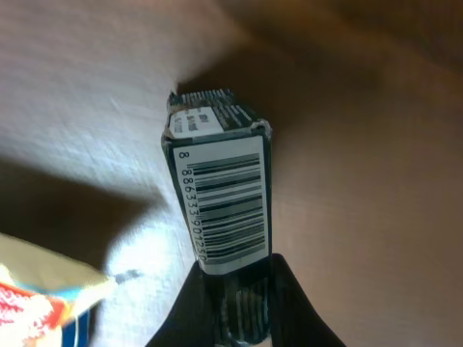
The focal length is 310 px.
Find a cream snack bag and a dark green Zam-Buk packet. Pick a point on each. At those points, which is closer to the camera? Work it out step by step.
Cream snack bag: pixel (7, 289), depth ~ 10.1 cm
Dark green Zam-Buk packet: pixel (217, 136), depth ~ 6.3 cm
Compare the depths: 6.3 < 10.1
Closer: dark green Zam-Buk packet
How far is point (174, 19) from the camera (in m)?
0.116
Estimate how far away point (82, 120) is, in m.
0.126
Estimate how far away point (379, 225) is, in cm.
15.5
